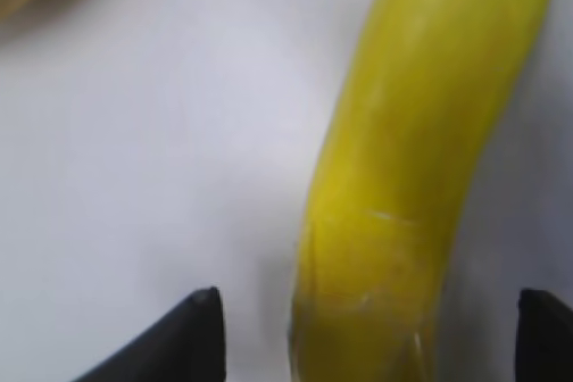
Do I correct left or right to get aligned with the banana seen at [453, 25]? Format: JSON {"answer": "right"}
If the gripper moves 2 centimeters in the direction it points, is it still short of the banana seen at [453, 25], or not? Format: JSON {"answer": false}
